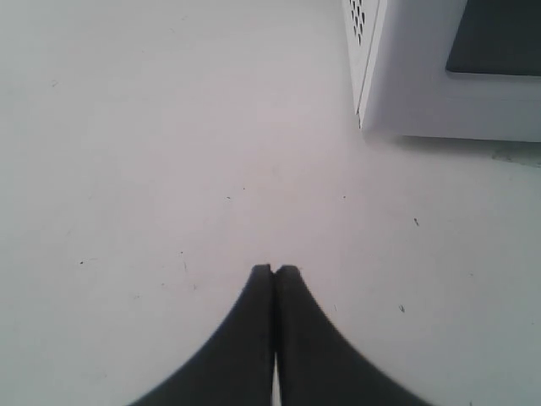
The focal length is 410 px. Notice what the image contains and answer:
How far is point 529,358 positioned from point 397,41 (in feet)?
0.67

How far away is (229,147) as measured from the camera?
0.34 meters

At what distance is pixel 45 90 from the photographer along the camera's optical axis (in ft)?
1.28

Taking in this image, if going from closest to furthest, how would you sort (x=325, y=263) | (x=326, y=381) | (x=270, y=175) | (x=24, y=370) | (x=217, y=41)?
1. (x=326, y=381)
2. (x=24, y=370)
3. (x=325, y=263)
4. (x=270, y=175)
5. (x=217, y=41)

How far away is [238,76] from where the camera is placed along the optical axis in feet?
1.41

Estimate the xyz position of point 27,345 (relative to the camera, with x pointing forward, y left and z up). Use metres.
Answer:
(0.209, 0.120, -0.080)

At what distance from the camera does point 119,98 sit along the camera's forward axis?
0.39m

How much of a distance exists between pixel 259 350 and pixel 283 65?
40.8cm

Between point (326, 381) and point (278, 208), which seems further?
point (278, 208)

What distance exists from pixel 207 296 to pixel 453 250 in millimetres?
158

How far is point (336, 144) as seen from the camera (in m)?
0.35

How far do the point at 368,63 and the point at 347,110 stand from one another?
0.07 meters

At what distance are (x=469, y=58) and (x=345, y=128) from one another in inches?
4.32

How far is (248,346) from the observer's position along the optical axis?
0.251ft

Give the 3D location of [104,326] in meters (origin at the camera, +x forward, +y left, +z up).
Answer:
(0.218, 0.085, -0.074)

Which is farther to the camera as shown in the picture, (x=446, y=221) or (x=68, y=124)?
(x=68, y=124)

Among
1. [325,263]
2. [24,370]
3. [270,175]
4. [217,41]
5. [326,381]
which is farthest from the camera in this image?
[217,41]

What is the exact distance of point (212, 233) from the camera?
0.883ft

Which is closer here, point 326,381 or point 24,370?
point 326,381

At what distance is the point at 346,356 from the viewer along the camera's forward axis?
74 millimetres

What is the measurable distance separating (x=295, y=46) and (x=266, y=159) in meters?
0.21

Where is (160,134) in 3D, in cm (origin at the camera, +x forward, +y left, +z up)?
(34.7, 9.1, 4.2)

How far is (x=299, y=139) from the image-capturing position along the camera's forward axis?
35.2cm
